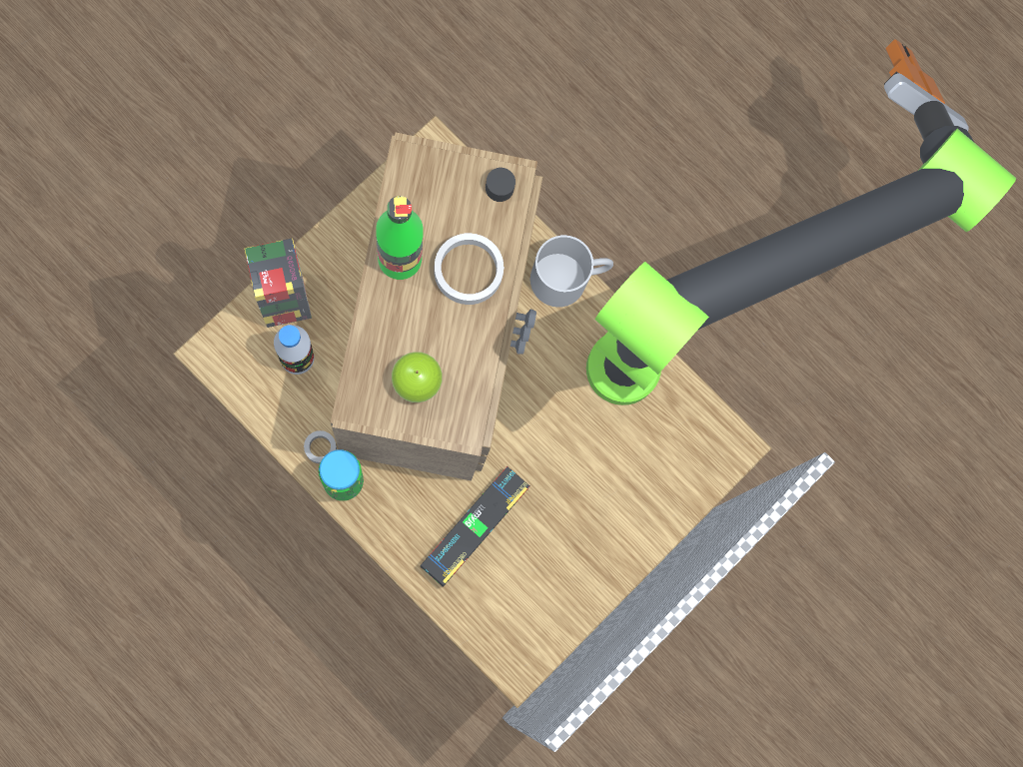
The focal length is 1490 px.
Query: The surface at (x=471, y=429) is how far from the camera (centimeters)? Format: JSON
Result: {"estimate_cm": 200}
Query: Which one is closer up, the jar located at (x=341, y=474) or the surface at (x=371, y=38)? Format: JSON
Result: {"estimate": "jar located at (x=341, y=474)"}
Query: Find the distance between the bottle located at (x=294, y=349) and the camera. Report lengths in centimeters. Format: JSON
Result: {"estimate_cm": 214}
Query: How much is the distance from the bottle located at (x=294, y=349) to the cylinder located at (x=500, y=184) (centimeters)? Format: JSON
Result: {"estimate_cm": 39}
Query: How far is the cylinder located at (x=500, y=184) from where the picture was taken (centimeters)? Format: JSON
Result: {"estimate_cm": 203}
